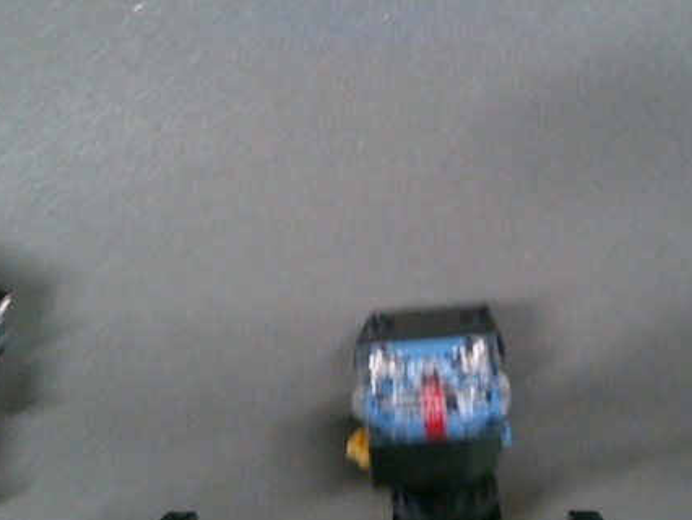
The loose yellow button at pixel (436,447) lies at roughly 0.142 meters from the camera.
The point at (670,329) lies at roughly 0.157 meters from the camera.
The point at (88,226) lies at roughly 0.172 meters from the camera.
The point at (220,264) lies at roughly 0.169 meters from the camera.
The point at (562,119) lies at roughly 0.150 meters from the camera.
